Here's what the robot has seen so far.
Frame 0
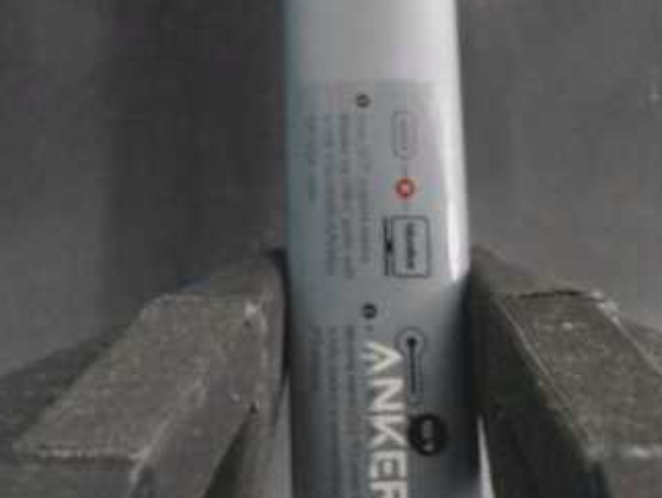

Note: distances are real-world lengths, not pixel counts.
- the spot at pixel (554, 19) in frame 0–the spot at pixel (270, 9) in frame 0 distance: 47 mm
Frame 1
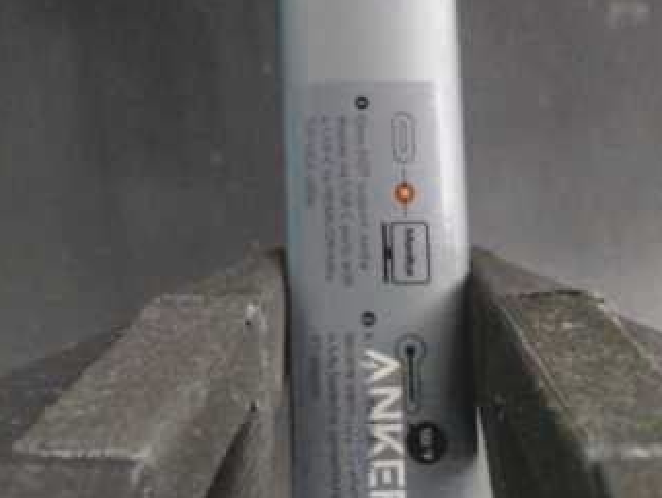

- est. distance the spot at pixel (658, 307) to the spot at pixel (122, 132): 102 mm
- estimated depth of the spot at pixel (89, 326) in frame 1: 241 mm
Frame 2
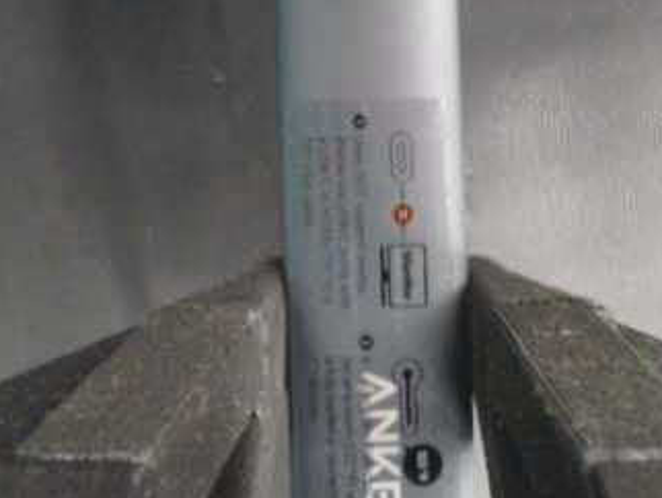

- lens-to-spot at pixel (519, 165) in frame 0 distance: 215 mm
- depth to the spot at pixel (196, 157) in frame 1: 236 mm
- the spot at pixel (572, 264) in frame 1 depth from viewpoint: 236 mm
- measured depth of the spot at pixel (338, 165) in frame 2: 147 mm
